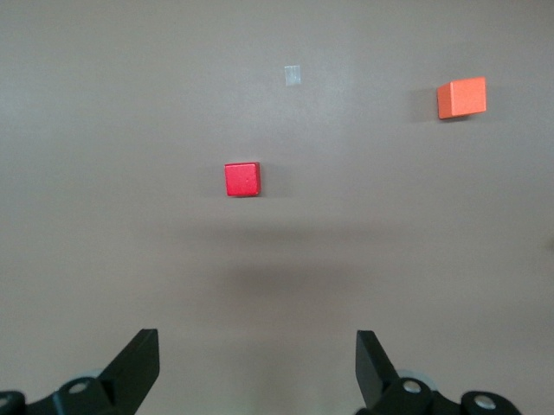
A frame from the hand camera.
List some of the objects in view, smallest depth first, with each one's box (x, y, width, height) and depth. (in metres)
- orange block: [437, 77, 49, 42], 0.481 m
- red cube: [224, 162, 37, 35], 0.525 m
- clear tape piece: [285, 65, 16, 21], 0.531 m

